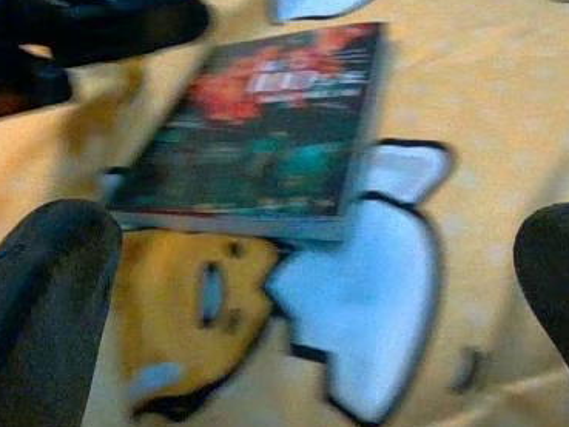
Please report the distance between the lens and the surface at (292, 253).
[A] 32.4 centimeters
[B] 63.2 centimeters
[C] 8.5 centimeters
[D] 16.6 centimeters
A
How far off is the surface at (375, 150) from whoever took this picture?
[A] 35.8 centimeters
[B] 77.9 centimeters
A
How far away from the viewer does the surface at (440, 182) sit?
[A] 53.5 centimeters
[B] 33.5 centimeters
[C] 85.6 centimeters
B
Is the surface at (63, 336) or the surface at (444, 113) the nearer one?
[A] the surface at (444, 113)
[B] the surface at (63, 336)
B
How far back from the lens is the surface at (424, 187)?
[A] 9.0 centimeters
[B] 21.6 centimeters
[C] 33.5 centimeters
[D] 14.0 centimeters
C
